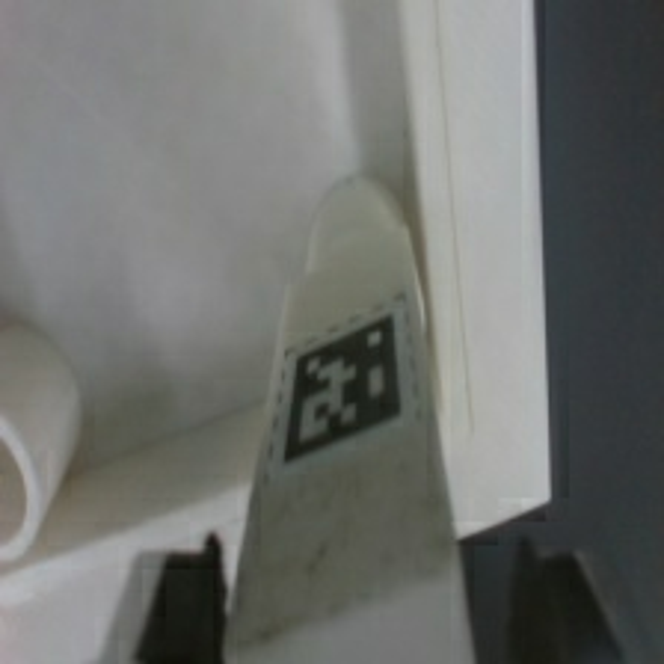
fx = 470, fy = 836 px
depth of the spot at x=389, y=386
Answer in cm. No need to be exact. About 8 cm from the camera.
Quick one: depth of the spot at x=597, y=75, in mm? It's roughly 135 mm from the lens.
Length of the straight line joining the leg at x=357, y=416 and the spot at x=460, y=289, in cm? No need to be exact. About 5 cm.
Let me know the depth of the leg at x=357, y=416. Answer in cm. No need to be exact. Close to 8 cm.
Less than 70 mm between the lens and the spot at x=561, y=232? No.
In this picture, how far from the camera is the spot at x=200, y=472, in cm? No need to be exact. Estimated at 15 cm.
